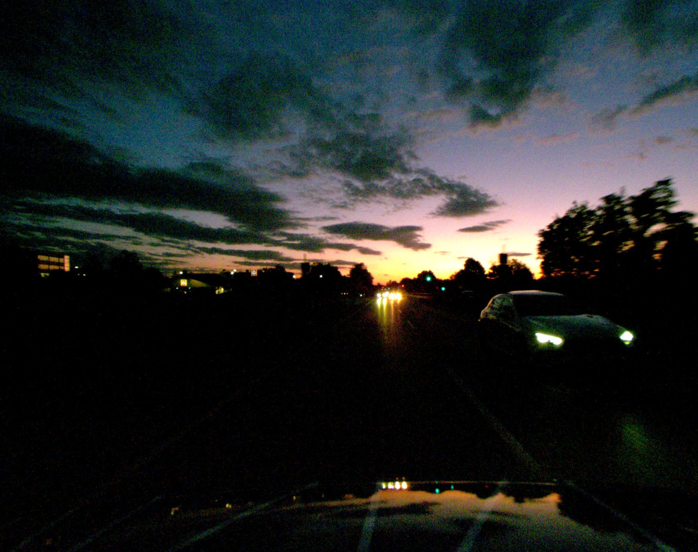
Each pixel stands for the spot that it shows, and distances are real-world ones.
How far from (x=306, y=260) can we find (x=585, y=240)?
1258 inches

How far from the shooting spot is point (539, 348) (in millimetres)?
7113

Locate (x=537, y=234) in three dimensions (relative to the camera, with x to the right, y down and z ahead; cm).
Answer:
(2244, -483, 4162)

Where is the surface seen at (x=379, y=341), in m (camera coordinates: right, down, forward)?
(1.09, 2.20, 12.01)

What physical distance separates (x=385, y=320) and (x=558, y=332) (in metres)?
13.5

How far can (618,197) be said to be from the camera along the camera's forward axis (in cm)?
2991

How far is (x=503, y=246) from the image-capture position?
20.0 metres

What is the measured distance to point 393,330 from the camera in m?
15.3

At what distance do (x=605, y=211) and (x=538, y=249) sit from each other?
38.4ft

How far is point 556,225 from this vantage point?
125ft

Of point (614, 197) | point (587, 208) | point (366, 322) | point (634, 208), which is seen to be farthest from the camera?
point (587, 208)

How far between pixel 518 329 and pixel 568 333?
96cm

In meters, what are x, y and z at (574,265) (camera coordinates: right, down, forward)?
(24.30, -1.10, 37.39)

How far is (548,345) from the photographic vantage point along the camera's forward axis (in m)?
7.08

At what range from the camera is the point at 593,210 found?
3610 centimetres

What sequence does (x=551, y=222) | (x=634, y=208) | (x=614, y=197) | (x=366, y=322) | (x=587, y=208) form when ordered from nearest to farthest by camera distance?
1. (x=366, y=322)
2. (x=634, y=208)
3. (x=614, y=197)
4. (x=587, y=208)
5. (x=551, y=222)

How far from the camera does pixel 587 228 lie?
118 feet

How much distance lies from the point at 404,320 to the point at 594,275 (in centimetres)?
2851

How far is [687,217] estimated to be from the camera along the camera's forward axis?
28.6m

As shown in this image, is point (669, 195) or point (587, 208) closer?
point (669, 195)

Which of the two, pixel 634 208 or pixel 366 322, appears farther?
pixel 634 208

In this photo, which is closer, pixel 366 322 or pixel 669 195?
pixel 366 322

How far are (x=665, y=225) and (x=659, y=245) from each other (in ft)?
8.86
